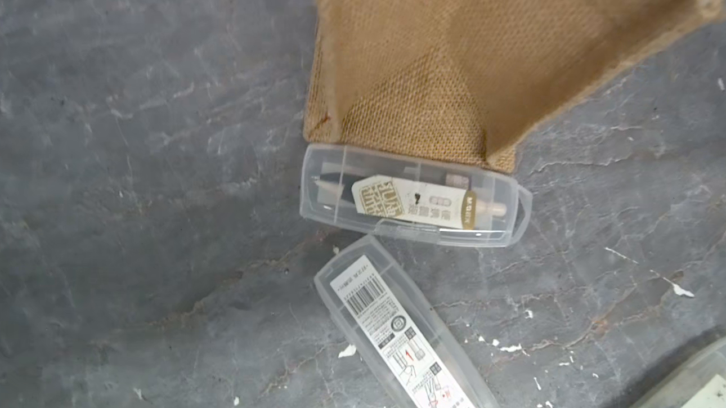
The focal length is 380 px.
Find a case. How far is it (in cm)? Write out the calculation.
Pixel: (335, 164)
Edges: (302, 180), (528, 218)
Span in the image = √((528 − 302)² + (218 − 180)²) = 229 px
Physical span ≈ 13.9 cm
Depth = focal length × physical span ÷ span in the image = 380 × 13.9 ÷ 229 = 23.1 cm
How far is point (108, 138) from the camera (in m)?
0.216
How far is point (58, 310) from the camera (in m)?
0.200
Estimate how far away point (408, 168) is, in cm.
22.1
